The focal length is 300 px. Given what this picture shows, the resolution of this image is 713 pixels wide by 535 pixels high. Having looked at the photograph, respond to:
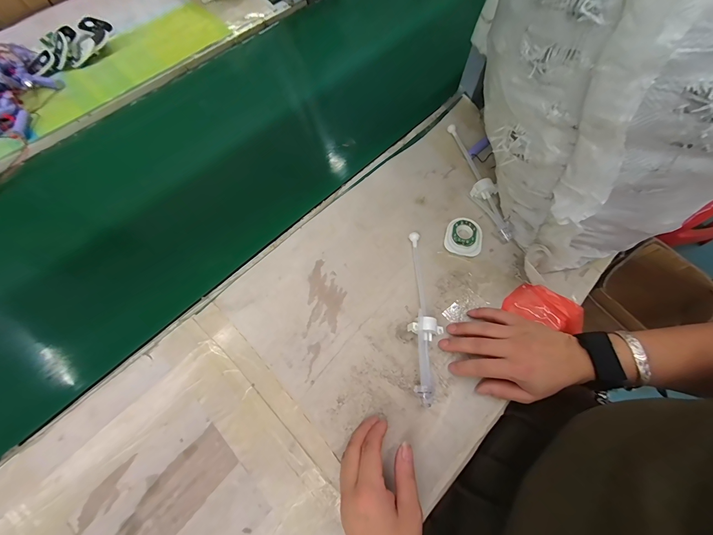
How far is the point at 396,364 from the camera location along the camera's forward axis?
359mm

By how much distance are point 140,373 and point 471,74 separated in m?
0.621

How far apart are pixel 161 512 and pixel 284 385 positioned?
164mm

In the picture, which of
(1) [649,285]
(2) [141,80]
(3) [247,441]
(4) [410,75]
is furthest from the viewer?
(1) [649,285]

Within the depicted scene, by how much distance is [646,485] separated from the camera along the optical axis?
0.642 ft

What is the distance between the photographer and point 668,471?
7.42 inches

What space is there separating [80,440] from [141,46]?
0.668 m

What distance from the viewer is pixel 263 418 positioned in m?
0.341

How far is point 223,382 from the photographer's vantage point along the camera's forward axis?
356 mm

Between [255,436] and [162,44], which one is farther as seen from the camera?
[162,44]

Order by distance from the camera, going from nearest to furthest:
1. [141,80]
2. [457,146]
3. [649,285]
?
[457,146] < [141,80] < [649,285]

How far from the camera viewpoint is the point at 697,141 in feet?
0.750

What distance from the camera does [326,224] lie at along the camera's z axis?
427 mm

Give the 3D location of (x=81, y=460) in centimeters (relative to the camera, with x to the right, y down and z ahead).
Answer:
(-29.0, 20.4, 32.0)

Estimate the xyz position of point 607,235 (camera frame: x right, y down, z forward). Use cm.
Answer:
(27.5, -3.5, 33.2)

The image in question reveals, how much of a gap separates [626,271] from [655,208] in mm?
976

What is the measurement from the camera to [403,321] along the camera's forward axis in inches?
14.88

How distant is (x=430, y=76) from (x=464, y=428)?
3.012ft

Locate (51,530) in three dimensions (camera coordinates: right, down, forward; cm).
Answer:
(-30.1, 26.0, 30.0)

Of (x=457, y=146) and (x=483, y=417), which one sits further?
(x=457, y=146)

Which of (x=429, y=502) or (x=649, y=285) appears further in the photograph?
(x=649, y=285)

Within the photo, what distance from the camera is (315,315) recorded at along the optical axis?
386mm

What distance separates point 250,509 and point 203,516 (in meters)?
0.048
